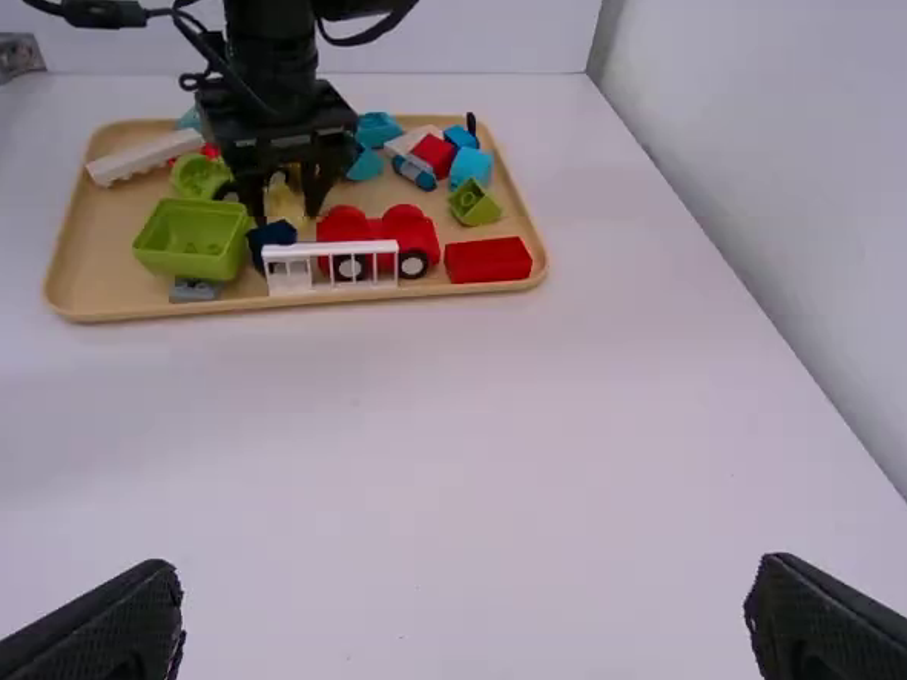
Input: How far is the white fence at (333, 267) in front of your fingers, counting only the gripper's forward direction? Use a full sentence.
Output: In the pointing direction, the distance still to close between the jaws and the white fence at (333, 267) is 364 mm.
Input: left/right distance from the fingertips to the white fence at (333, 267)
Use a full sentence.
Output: The sideways correction needed to align the end effector with the white fence at (333, 267) is 100 mm left.
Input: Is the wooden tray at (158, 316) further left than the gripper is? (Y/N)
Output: Y
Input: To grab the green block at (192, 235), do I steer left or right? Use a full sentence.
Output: The lateral correction needed for the green block at (192, 235) is to the left.
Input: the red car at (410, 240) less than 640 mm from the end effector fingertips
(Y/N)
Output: Y
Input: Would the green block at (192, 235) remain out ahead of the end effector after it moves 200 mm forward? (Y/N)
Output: Y
